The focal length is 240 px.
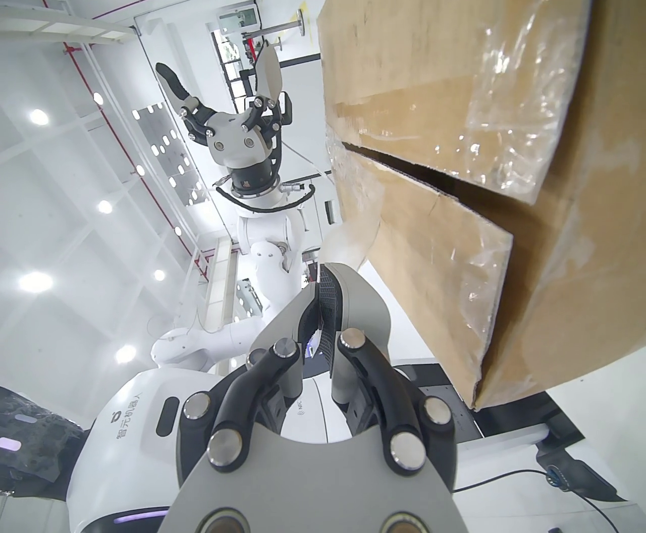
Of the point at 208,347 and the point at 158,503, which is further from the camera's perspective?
the point at 208,347

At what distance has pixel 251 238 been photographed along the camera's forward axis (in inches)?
15.53

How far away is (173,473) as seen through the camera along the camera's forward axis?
0.327 m

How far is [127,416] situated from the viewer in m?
0.362

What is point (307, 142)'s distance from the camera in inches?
33.45

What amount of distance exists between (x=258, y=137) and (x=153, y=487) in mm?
476

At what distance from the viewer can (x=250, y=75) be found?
70.9cm

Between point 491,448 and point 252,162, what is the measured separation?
2.222 feet

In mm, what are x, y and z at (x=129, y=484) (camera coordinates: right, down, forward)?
(-266, 296, 311)

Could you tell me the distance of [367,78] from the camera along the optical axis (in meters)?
0.172

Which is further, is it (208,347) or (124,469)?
(208,347)

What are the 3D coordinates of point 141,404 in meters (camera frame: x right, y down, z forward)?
(-0.290, 0.218, 0.378)

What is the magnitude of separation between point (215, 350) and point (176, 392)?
14.6 centimetres

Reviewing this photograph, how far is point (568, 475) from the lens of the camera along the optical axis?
1.640 ft

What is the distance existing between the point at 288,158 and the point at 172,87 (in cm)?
63.9

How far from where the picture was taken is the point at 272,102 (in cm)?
26.5

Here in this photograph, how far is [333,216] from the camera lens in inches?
41.80

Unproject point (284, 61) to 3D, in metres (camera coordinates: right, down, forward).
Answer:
(-0.117, -0.609, 0.698)

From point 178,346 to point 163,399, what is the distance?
0.537ft

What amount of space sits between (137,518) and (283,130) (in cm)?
94.4

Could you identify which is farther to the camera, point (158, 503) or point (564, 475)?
point (564, 475)
